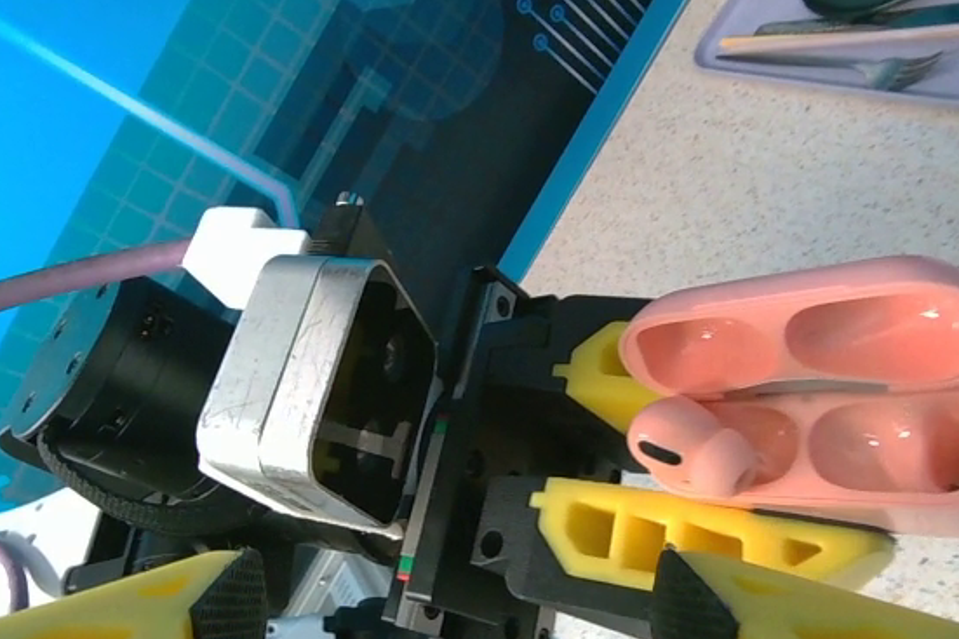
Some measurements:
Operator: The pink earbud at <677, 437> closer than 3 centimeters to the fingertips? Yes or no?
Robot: no
